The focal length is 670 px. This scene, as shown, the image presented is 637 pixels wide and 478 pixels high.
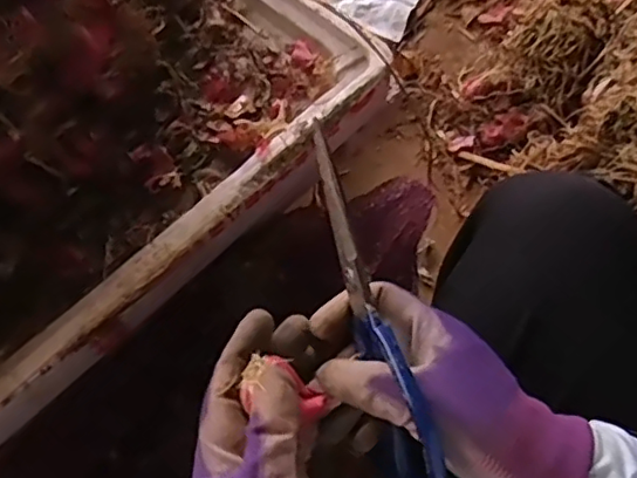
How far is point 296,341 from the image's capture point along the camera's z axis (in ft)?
1.228

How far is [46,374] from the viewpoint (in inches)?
15.60

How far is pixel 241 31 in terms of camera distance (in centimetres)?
54.4

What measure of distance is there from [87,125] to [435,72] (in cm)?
62.8

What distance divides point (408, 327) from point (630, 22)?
737mm

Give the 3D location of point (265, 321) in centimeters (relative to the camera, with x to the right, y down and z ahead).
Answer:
(-2.9, 4.5, 36.3)

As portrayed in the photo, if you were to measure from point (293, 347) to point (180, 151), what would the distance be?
0.193m

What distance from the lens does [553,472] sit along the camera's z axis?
0.320 m

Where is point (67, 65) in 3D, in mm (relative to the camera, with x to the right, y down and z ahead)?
(-157, -109, 416)

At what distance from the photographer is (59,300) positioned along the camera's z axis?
1.477ft

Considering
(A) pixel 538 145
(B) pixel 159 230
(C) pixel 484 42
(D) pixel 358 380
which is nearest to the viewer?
(D) pixel 358 380

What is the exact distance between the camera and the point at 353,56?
510 millimetres

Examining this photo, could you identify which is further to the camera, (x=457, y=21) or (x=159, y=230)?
(x=457, y=21)

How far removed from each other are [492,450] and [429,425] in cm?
3.2

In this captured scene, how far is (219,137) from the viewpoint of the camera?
49.3 cm

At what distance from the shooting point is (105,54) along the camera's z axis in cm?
44.2

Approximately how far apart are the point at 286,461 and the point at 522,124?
71.3cm

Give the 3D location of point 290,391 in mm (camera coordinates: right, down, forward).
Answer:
(-13, 74, 321)

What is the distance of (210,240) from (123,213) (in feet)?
0.233

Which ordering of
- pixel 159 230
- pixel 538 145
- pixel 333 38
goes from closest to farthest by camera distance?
pixel 159 230, pixel 333 38, pixel 538 145

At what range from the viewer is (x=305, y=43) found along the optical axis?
52.3cm

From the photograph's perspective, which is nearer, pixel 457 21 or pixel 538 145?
pixel 538 145

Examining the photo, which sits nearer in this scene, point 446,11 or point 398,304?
point 398,304
